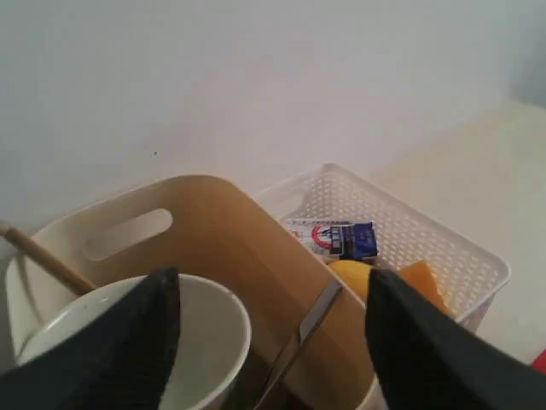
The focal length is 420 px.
1. Locate the white bowl with one point.
<208, 338>
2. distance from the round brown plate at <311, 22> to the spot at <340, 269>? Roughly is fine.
I can't tell, because I don't see any round brown plate.
3. The spot at <453, 63> and the cream bin at <128, 231>: distance? Roughly is fine.
roughly 47 cm
4. How far is the blue-white carton from me, looking through this camera? Roughly is fine.
roughly 42 cm
5. Can you tell me which is farther away, the silver knife or the spot at <381, 149>?
the spot at <381, 149>
